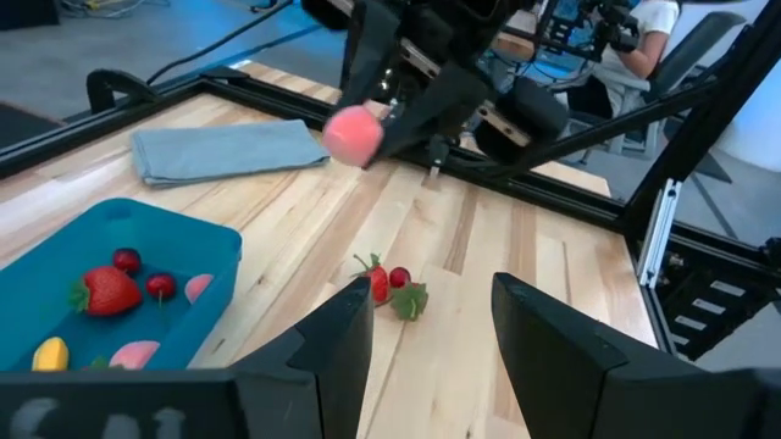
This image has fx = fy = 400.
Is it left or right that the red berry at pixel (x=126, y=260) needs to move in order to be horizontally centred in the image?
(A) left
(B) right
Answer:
B
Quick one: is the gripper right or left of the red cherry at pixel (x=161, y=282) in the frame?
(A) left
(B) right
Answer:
B
